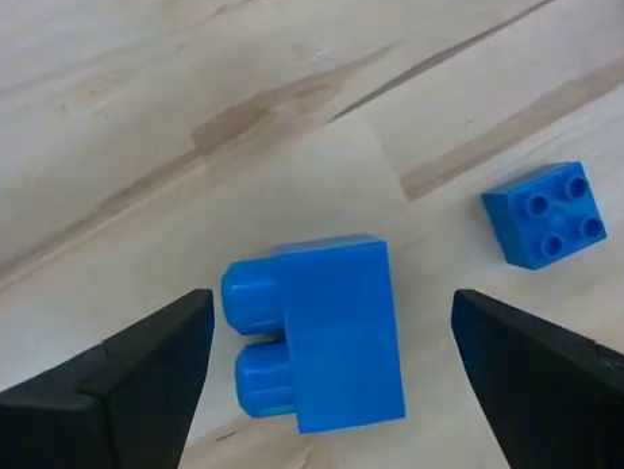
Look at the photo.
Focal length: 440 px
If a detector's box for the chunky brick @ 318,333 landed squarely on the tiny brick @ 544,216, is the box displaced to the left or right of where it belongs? right
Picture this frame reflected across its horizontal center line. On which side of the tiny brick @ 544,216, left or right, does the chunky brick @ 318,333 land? left
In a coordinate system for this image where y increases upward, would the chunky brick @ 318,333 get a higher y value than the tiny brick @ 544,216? no
